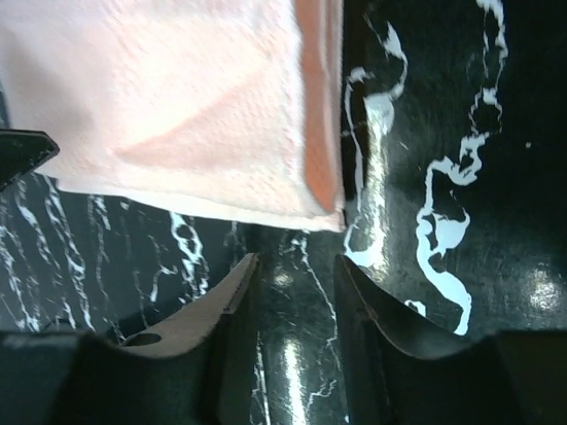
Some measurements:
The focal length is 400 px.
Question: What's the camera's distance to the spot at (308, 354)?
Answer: Somewhere near 24.9 centimetres.

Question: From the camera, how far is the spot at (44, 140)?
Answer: Estimated at 24.7 centimetres.

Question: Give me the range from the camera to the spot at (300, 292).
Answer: Looks like 23.7 centimetres.

